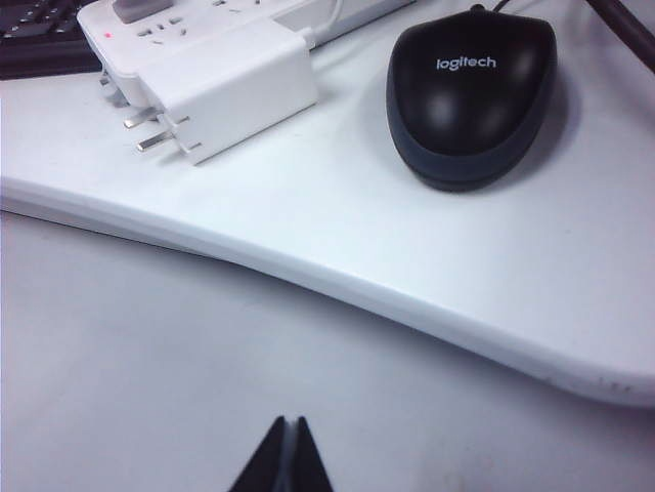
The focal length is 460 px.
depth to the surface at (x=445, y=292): 14.4cm
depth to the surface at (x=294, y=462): 8.4cm
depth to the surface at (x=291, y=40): 20.5cm
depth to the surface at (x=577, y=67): 21.1cm
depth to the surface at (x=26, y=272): 25.3cm
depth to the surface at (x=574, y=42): 22.6cm
